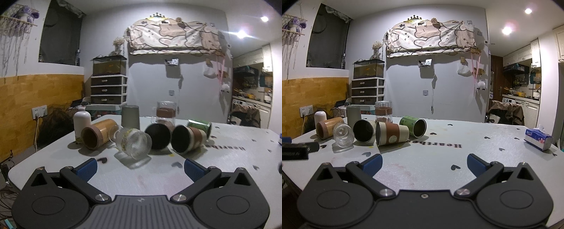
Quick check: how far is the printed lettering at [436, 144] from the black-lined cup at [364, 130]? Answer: 0.260 m
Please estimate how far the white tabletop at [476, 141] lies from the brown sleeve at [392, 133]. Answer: 0.311 m
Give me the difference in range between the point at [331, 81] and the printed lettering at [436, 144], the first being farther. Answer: 0.696 m
